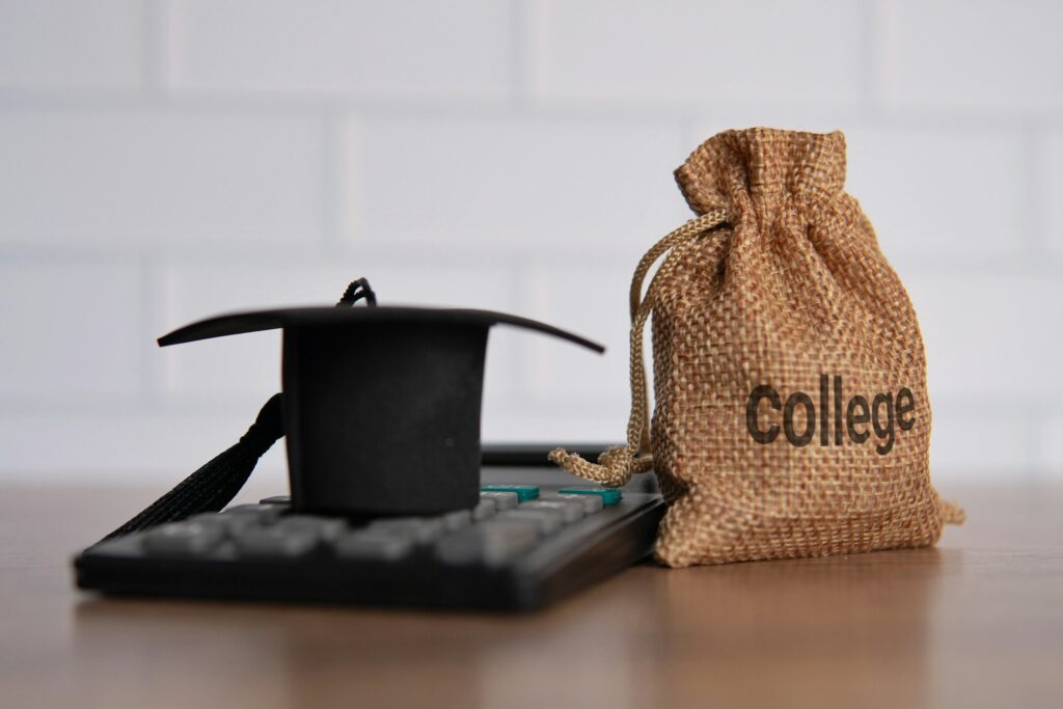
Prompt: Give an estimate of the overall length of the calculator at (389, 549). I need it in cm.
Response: The physical length of the calculator at (389, 549) comes to roughly 13.0 centimeters.

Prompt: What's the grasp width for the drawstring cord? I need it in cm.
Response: The estimated width of the drawstring cord is 0.4 centimeters.

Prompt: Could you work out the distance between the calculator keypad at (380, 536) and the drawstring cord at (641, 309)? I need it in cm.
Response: The straight-line distance between the calculator keypad at (380, 536) and the drawstring cord at (641, 309) is 14.0 centimeters.

